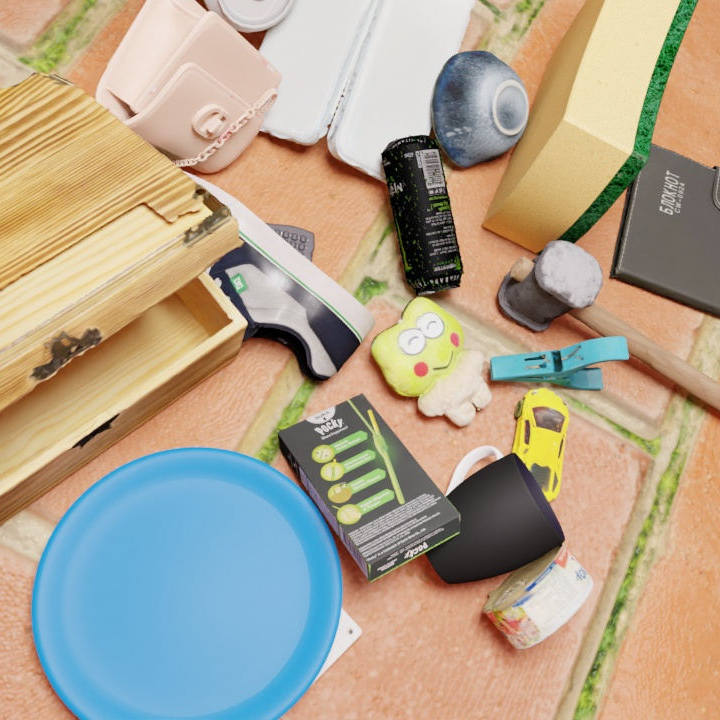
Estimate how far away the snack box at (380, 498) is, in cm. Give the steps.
Edges: (318, 412), (419, 555)
True size ≈ 13.9 cm
Size in the image = √((419 - 318)² + (555 - 412)²) = 175 px
Focal length ≈ 920 px
Depth = focal length · true size / size in the image = 920 · 13.9 / 175 = 73.1 cm
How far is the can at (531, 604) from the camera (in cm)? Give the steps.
Edges: (500, 632), (579, 563)
True size ≈ 8.6 cm
Size in the image = √((579 - 500)² + (632 - 563)²) = 105 px
Depth = focal length · true size / size in the image = 920 · 8.6 / 105 = 75.4 cm
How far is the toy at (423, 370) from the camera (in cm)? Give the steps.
Edges: (381, 331), (471, 422)
True size ≈ 11.2 cm
Size in the image = √((471 - 381)² + (422 - 331)²) = 128 px
Depth = focal length · true size / size in the image = 920 · 11.2 / 128 = 80.5 cm
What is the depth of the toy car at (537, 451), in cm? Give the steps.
Edges: (560, 396), (547, 500)
True size ≈ 9.3 cm
Size in the image = √((560 - 547)² + (500 - 396)²) = 105 px
Depth = focal length · true size / size in the image = 920 · 9.3 / 105 = 81.5 cm
